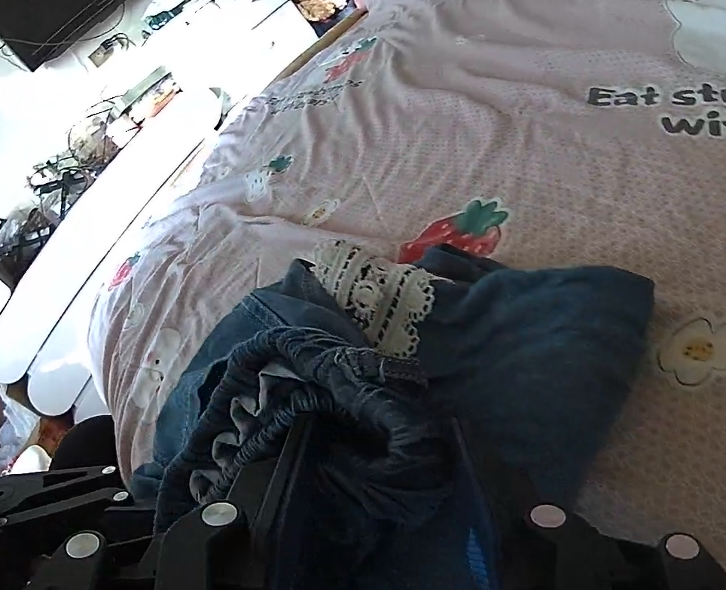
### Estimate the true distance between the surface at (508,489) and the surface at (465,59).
Approximately 16.4 inches.

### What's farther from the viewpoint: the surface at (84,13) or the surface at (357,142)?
It's the surface at (84,13).

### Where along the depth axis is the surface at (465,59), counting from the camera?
The camera is 15.6 inches from the surface at (465,59).

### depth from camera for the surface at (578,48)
Roughly 11.8 inches.

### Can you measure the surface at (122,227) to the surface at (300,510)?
Around 60.0 inches, point to point.

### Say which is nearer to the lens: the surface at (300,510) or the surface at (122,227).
That would be the surface at (300,510).

